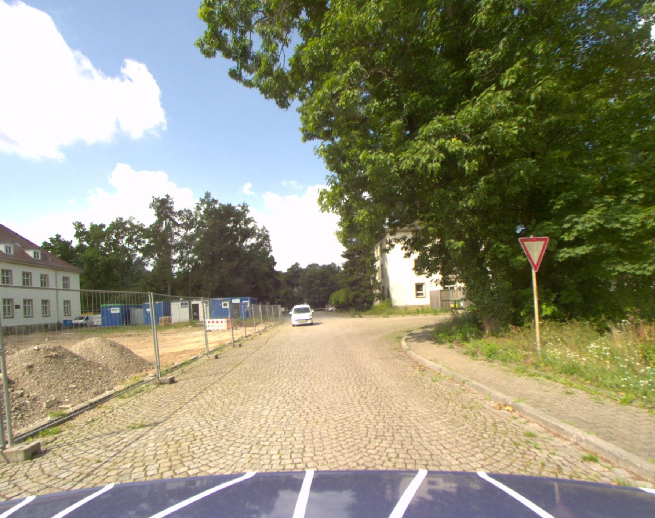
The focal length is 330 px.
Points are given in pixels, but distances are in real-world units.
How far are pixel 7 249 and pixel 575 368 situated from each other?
58.8 m

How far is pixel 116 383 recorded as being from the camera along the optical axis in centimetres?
788

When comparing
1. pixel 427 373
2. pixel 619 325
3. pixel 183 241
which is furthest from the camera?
pixel 183 241

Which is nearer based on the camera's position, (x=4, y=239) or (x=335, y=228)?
(x=335, y=228)

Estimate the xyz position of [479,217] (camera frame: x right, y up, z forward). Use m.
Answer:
(4.83, 1.27, 11.24)

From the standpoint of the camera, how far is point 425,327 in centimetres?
2061

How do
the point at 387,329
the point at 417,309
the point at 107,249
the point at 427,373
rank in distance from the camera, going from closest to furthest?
the point at 427,373 → the point at 387,329 → the point at 417,309 → the point at 107,249

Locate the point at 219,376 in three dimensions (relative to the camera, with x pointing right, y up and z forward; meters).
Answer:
(-2.72, -2.96, 7.95)

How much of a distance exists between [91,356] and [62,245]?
77544 mm

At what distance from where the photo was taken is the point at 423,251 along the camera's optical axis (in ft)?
39.7

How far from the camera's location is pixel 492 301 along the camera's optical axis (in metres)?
10.4

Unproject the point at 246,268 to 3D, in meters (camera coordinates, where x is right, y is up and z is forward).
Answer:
(-16.49, -2.18, 66.86)

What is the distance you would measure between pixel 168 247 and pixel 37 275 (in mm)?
19340

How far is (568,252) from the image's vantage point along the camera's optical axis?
1021 cm

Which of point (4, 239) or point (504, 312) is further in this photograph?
point (4, 239)

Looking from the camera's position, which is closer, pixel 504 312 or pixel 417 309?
pixel 504 312

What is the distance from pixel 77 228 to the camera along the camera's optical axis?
73723mm

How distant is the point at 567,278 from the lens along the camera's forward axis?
10.5 meters

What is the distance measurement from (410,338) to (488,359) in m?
7.30

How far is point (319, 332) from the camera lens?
69.4 feet

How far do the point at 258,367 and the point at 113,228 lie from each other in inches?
3088

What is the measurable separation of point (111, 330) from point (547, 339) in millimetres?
39101

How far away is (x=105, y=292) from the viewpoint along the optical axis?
247 ft
